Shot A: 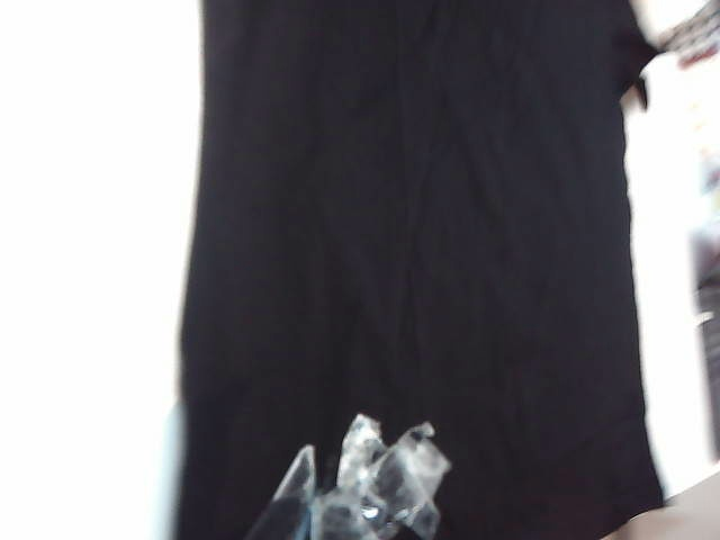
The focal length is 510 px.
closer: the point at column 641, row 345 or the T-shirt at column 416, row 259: T-shirt at column 416, row 259
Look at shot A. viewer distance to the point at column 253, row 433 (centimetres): 18.6
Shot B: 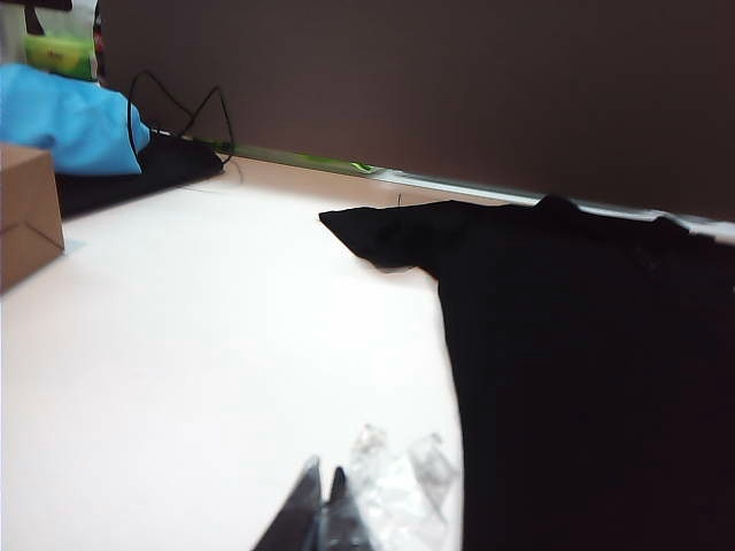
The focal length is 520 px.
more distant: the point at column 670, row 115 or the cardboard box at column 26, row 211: point at column 670, row 115
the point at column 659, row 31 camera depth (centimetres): 60.3
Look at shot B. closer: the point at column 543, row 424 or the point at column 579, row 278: point at column 543, row 424
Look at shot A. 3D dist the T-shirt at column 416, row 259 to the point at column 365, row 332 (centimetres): 5.5
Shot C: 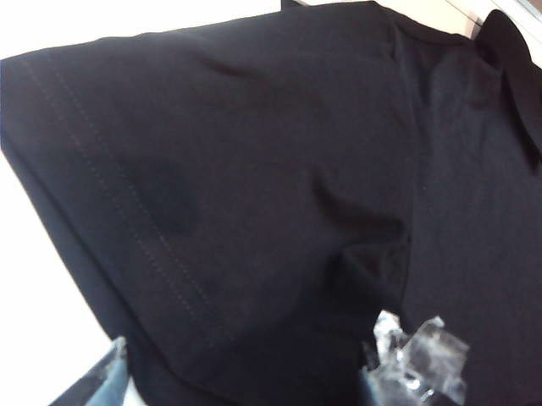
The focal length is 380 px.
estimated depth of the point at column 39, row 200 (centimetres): 10.1
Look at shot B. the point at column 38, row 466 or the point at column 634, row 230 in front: point at column 38, row 466
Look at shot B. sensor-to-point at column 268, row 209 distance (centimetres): 60.7
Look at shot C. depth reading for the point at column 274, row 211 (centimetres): 14.3
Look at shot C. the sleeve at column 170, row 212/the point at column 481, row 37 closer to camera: sleeve at column 170, row 212
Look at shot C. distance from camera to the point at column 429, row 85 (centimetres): 23.1
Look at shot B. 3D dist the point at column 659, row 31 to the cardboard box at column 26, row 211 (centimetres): 67.0
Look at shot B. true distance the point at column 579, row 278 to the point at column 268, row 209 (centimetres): 35.2
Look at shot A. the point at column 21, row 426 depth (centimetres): 13.7
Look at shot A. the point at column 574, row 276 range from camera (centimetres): 40.6
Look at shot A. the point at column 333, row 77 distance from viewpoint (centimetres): 23.6
